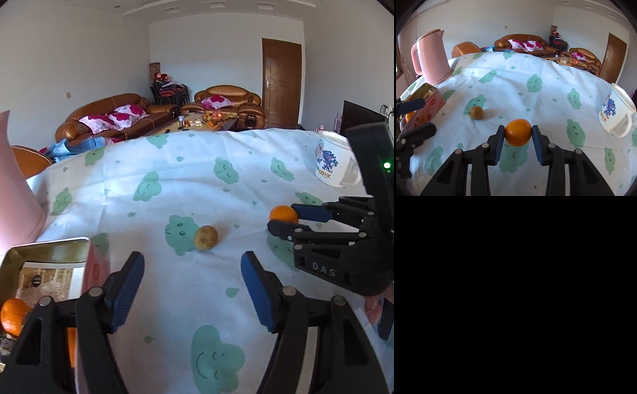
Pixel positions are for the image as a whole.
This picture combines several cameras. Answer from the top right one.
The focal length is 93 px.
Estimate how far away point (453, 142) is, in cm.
12.2
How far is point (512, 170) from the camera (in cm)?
10.3
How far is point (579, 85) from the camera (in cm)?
21.9
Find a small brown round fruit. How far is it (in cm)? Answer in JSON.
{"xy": [476, 112], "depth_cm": 15.2}
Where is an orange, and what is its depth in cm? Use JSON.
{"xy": [517, 132], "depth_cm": 10.6}
